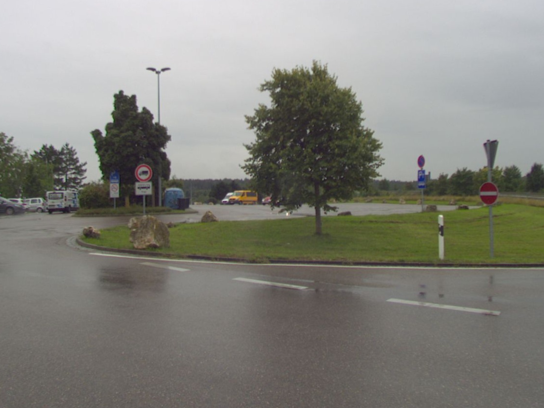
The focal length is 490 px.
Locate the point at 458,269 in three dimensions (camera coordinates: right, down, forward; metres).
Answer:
(4.06, 1.38, 10.90)

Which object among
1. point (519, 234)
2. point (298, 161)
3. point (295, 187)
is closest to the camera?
point (298, 161)

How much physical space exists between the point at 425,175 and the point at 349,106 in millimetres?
10319

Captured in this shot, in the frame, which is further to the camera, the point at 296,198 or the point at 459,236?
the point at 459,236

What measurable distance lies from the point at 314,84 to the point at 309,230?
17.8 ft

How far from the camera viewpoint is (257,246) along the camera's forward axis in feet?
48.1

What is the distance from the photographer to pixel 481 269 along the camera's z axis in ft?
35.8

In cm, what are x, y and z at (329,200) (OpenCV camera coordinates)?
(171, -12, 1483)

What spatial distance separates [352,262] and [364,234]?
21.3 feet

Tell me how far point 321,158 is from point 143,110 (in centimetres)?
1917

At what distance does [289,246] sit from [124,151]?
18.8 metres

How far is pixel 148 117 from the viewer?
3050 cm

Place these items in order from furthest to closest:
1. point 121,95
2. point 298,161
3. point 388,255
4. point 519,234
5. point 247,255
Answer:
point 121,95, point 519,234, point 298,161, point 388,255, point 247,255

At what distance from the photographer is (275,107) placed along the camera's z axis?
17608 mm

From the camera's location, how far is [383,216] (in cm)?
2183

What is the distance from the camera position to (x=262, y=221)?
20002 millimetres

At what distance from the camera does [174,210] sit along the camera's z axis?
116 ft

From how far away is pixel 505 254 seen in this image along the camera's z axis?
46.6ft

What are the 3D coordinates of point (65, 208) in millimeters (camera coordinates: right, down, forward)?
(-18424, 384, 42555)

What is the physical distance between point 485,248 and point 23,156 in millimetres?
76478

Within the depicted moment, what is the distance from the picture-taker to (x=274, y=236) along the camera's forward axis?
55.9 feet

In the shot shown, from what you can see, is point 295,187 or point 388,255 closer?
point 388,255

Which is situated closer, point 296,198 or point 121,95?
point 296,198
